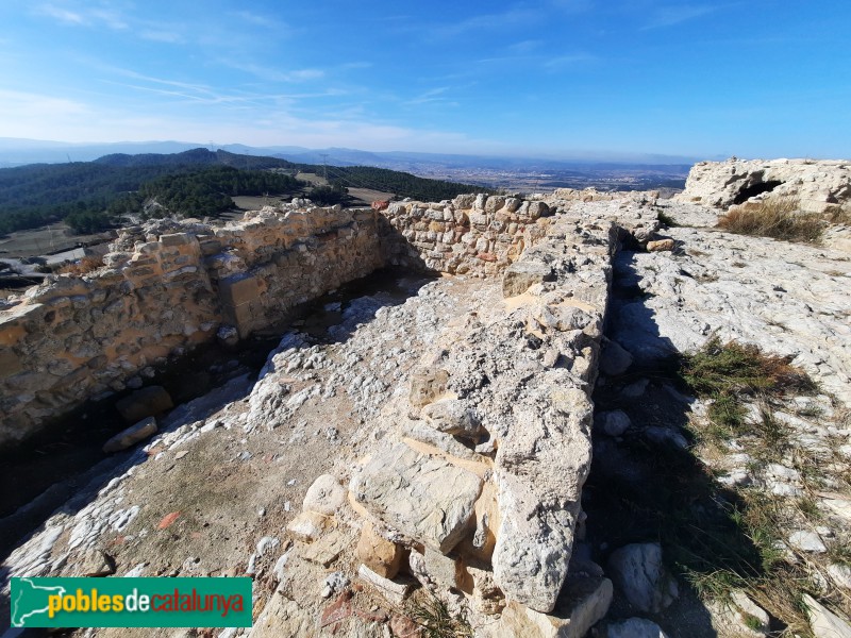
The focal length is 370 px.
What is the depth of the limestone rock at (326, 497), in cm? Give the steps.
Endpoints: (304, 497), (345, 496)
Actual size ≈ 29.8 cm
Apparent size = √((345 − 304)² + (497 − 496)²) = 41 px
Distance = focal length × actual size ÷ apparent size = 370 × 29.8 ÷ 41 = 268.9 cm
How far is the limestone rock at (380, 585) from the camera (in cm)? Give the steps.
Endpoints: (358, 576), (407, 596)
Actual size ≈ 30.1 cm
Apparent size = √((407 − 358)² + (596 − 576)²) = 53 px
Distance = focal length × actual size ÷ apparent size = 370 × 30.1 ÷ 53 = 210.1 cm
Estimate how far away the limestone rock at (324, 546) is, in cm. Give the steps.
Endpoints: (310, 561), (344, 533)
Actual size ≈ 28.3 cm
Apparent size = √((344 − 310)² + (561 − 533)²) = 44 px
Distance = focal length × actual size ÷ apparent size = 370 × 28.3 ÷ 44 = 238.0 cm
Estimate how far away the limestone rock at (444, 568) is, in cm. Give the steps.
Endpoints: (425, 547), (457, 589)
Actual size ≈ 28.2 cm
Apparent size = √((457 − 425)² + (589 − 547)²) = 53 px
Distance = focal length × actual size ÷ apparent size = 370 × 28.2 ÷ 53 = 196.9 cm
